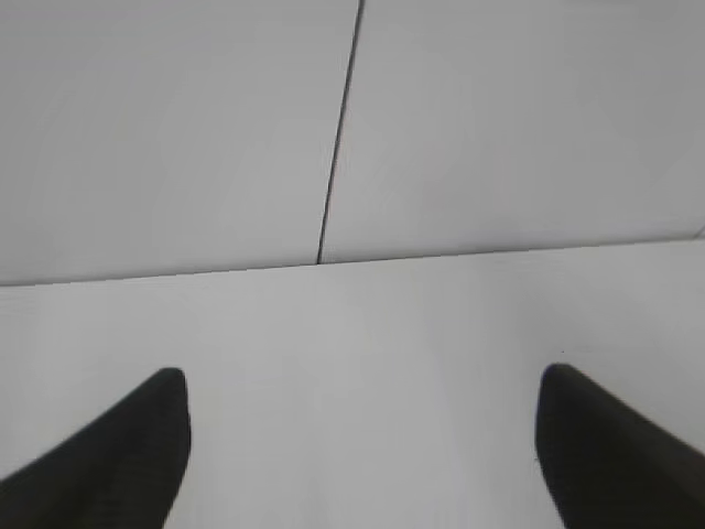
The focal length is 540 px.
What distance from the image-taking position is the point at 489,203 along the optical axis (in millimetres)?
470

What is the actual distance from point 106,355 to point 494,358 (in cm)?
29.6

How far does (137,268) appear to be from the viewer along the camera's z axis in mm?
449

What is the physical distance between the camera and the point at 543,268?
0.525m

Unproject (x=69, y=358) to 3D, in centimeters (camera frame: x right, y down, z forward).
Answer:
(-19.8, 7.9, 38.3)

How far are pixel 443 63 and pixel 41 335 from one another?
0.340 meters

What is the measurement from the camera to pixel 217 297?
0.440 metres

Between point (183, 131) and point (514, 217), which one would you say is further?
point (514, 217)

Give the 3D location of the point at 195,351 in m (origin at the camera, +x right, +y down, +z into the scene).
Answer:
(-0.116, 0.077, 0.403)

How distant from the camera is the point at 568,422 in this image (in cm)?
10.4

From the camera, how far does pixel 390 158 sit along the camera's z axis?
0.414 metres

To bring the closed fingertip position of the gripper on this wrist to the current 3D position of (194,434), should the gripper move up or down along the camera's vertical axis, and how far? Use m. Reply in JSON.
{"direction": "down", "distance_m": 0.089}

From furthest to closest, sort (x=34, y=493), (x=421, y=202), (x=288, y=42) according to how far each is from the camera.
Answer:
(x=421, y=202)
(x=288, y=42)
(x=34, y=493)

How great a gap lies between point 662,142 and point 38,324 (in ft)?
1.663

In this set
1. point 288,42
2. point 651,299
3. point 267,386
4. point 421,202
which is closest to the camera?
point 288,42

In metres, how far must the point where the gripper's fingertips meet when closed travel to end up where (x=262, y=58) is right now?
0.271

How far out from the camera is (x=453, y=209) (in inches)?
18.42

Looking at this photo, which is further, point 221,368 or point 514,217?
point 514,217

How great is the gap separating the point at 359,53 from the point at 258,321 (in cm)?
21.5

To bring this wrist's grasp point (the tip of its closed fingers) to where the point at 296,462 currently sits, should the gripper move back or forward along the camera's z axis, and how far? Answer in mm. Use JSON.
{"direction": "forward", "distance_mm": 238}

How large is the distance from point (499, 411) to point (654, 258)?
0.907 ft

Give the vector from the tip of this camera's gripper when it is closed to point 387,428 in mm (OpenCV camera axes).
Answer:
(22, 93, 265)

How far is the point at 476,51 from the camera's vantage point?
358 millimetres

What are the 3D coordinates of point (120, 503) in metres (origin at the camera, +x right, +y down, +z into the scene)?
(-0.037, 0.041, 0.088)

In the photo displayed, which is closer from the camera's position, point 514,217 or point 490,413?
point 490,413

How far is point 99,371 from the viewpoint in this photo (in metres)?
0.380

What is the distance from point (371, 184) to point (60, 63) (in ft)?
0.735
